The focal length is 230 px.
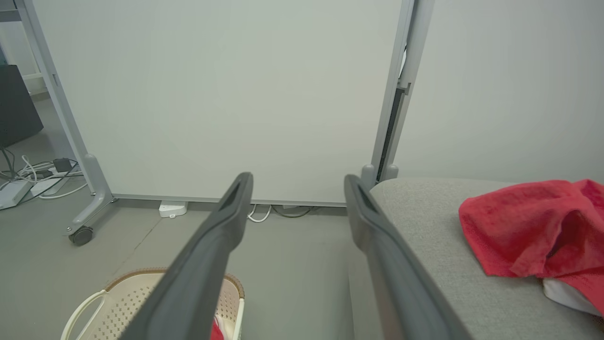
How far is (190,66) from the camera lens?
2.031 ft

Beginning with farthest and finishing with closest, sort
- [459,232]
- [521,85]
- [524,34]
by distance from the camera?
[521,85], [524,34], [459,232]

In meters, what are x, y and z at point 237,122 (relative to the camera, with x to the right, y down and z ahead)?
(-0.189, -0.138, 0.693)

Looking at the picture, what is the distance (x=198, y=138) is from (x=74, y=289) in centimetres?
53.1

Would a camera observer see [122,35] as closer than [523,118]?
Yes

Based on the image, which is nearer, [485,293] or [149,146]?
[485,293]

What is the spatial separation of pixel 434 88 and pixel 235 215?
0.711m

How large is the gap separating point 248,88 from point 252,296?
564 millimetres

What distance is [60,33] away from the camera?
58.2 cm

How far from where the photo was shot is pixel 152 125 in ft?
2.309

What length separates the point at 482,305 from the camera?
23.4 centimetres

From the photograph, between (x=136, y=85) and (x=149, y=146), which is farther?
(x=149, y=146)

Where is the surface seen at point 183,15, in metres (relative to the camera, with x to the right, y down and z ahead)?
(-0.291, -0.381, 0.561)

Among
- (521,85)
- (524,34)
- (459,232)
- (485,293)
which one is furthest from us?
(521,85)

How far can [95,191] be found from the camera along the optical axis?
835 mm

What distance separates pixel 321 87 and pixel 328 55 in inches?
3.15

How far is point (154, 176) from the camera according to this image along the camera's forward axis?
0.797 meters

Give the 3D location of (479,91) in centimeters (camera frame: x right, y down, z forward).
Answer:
(49.7, -21.3, 61.8)

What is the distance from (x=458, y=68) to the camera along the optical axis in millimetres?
594

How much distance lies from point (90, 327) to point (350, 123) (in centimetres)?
74.7

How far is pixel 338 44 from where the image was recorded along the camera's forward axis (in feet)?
1.911

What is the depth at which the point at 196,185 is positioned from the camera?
81.0 centimetres

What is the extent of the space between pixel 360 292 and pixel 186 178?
2.179ft
